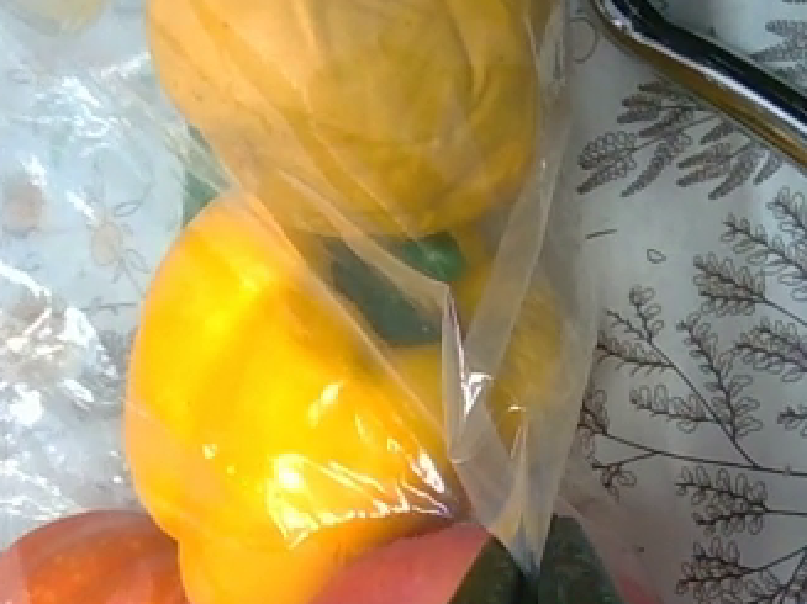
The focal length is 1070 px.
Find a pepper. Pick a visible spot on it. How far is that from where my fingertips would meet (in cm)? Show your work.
Where the fingertips would meet: at (540, 542), depth ~ 14.9 cm
Pepper: at (280, 425), depth ~ 16.6 cm
Ahead = object depth - fingertip depth = 16.6 - 14.9 = 1.7 cm
Right of the fingertips ~ -4.1 cm
Down from the fingertips ~ -1.6 cm
Distance = sqrt(ahead**2 + right**2 + down**2) = sqrt(1.7**2 + (-4.1)**2 + (-1.6)**2) = 4.7 cm
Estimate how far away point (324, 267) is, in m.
0.165
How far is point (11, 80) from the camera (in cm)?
25.1
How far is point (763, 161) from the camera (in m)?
0.204
